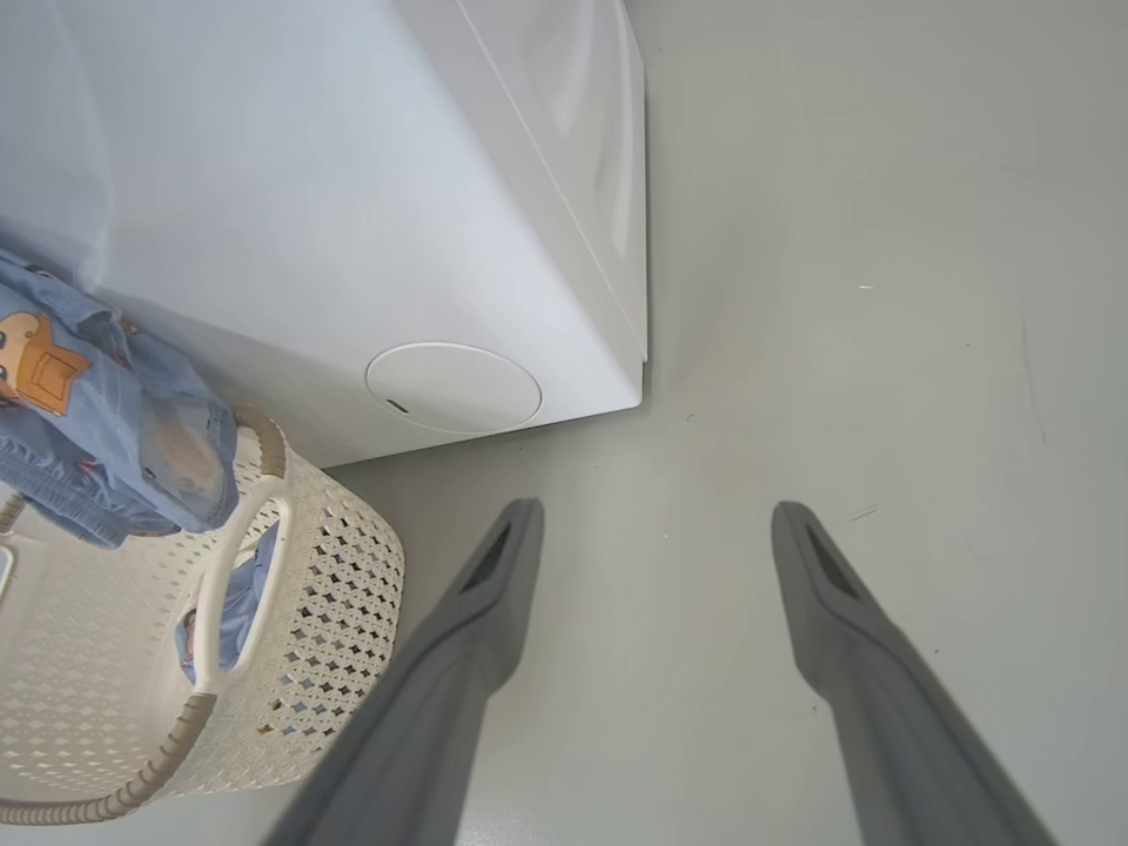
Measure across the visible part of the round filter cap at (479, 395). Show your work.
Physical size ≈ 10.9 cm
Edges: (366, 367), (542, 411)
Apparent size = sqrt((542 - 366)^2 + (411 - 367)^2) = 181 px
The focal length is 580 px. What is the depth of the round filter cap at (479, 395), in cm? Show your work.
Distance from the camera = focal length * physical size / apparent size = 580 * 10.9 / 181 = 34.9 cm
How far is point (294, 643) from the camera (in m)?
0.296
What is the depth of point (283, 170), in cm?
22.1
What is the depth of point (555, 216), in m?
0.282
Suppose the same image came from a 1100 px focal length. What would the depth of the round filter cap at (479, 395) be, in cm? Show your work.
Distance from the camera = focal length * physical size / apparent size = 1100 * 10.9 / 181 = 66.2 cm
